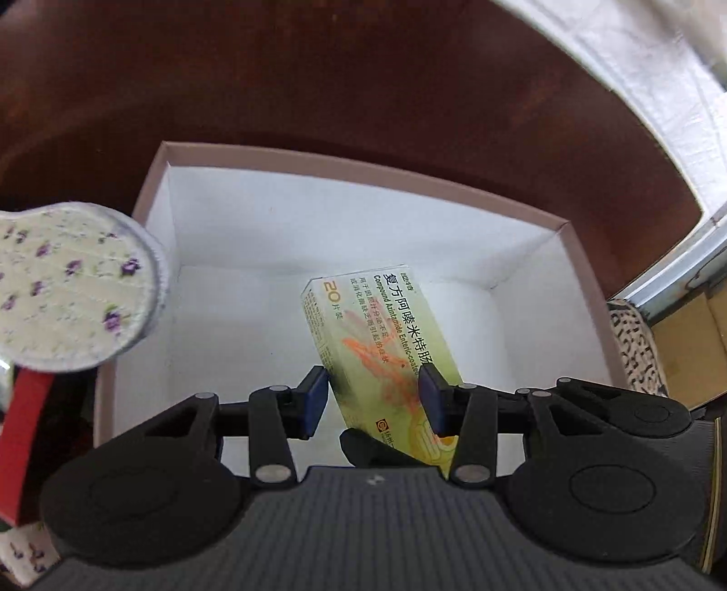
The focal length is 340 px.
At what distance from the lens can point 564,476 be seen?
0.167 feet

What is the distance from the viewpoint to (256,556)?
0.133 feet

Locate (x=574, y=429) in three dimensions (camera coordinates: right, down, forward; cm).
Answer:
(5.7, 3.5, 7.8)

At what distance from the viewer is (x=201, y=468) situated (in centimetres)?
5.5

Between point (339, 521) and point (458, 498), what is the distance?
2.1 cm

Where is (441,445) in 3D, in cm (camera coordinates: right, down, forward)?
(3.1, 6.1, 13.7)

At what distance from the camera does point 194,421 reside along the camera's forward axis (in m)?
0.077

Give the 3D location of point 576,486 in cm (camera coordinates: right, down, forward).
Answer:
(3.8, 3.4, 4.8)

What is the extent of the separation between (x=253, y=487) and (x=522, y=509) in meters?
0.049

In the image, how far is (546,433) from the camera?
0.071 meters

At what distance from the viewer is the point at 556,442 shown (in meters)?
0.065

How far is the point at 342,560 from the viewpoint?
0.041 meters

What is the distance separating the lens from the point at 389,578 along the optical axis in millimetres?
38

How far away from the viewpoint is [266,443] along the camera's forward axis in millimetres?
72

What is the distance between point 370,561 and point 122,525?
4.3 cm
